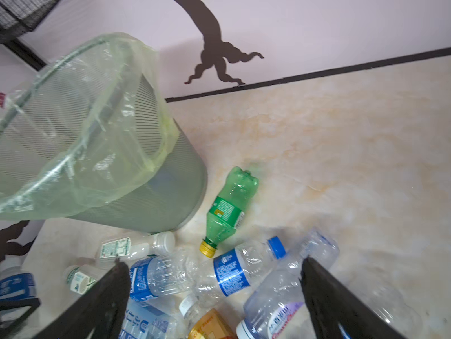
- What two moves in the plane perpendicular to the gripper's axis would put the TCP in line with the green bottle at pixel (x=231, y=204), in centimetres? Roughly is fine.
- 3 centimetres to the right; 13 centimetres down
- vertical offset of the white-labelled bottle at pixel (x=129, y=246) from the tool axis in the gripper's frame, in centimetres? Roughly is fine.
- 22 centimetres down
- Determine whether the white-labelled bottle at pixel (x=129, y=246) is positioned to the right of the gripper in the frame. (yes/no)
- No
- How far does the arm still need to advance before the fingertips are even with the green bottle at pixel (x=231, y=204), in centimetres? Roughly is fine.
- 21 centimetres
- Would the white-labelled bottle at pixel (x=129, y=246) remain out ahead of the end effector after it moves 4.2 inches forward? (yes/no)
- Yes
